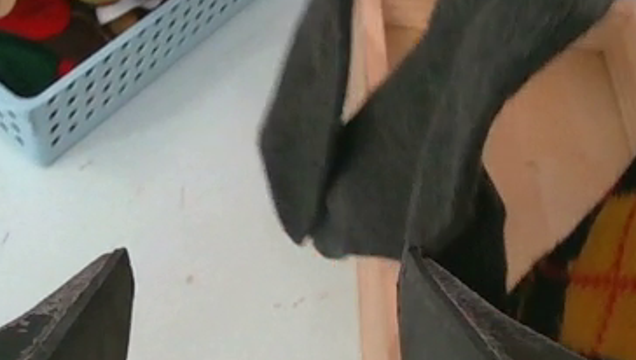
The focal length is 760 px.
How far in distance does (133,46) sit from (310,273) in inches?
7.18

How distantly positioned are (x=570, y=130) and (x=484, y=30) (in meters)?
0.482

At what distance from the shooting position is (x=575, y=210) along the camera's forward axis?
552 mm

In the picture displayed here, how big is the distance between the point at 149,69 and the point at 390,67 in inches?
7.25

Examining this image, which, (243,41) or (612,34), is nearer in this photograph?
(243,41)

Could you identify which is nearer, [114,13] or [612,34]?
[114,13]

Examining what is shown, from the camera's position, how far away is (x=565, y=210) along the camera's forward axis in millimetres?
551

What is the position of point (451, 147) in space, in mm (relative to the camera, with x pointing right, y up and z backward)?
(26, 6, -150)

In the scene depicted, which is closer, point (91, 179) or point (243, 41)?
point (91, 179)

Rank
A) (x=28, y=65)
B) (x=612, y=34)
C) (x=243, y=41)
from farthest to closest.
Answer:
(x=612, y=34) > (x=243, y=41) > (x=28, y=65)

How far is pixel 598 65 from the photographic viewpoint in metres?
0.634

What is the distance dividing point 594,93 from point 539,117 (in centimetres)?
6.1

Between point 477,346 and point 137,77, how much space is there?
44.1 cm

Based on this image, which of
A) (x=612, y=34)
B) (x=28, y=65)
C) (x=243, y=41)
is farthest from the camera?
(x=612, y=34)

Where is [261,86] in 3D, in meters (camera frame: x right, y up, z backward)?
(-0.043, 0.069, -0.556)

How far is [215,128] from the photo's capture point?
1.732ft

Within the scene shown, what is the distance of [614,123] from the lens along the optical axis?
60.4 centimetres

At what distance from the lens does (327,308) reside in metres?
0.478

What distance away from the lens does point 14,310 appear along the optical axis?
1.417 feet

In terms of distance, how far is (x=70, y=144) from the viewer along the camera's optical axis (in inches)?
19.27

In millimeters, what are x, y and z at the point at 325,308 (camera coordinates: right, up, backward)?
(4, -81, -477)

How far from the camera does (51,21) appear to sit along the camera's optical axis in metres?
0.454

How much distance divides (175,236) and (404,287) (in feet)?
1.169
